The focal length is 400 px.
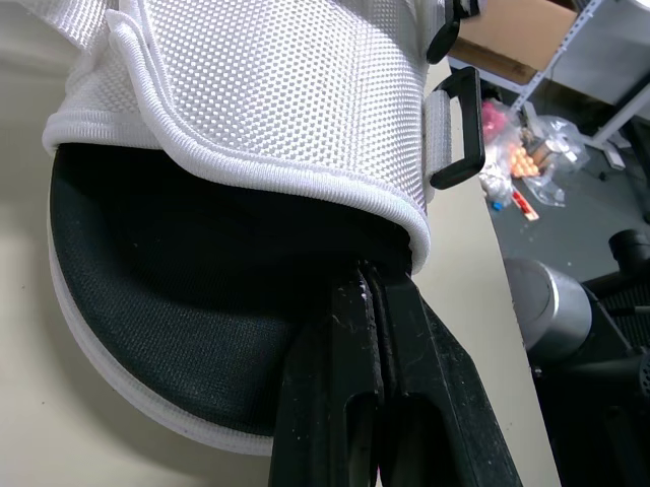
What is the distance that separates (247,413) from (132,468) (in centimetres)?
3.0

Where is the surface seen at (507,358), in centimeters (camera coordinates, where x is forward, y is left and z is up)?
(13.8, -6.3, -4.0)

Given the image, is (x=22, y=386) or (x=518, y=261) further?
(x=518, y=261)

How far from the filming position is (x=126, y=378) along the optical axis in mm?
83

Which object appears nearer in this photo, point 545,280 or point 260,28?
point 260,28

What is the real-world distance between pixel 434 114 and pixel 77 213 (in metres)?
0.09

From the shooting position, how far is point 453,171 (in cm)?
9.7

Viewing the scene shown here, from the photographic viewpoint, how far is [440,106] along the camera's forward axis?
0.10m

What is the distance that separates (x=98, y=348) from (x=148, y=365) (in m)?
0.01

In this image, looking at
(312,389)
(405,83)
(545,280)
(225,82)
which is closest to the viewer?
(312,389)

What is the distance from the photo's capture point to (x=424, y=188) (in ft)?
0.32

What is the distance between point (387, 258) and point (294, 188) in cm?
3.2

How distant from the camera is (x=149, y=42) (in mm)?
84

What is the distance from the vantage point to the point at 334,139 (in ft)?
0.26

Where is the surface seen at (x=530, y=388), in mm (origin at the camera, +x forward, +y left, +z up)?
(134, -69, -48)

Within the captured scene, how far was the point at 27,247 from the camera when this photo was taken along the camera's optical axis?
0.11 metres

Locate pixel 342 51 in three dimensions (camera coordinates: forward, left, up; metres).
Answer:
(0.094, -0.004, 0.046)

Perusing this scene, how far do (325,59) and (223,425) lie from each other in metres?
0.08

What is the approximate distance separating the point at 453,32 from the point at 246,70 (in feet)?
0.22

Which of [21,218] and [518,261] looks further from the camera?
[518,261]

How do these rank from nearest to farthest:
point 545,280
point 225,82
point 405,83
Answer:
point 225,82, point 405,83, point 545,280

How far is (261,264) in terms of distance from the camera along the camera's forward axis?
0.10 meters

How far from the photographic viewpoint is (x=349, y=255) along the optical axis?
0.10 meters
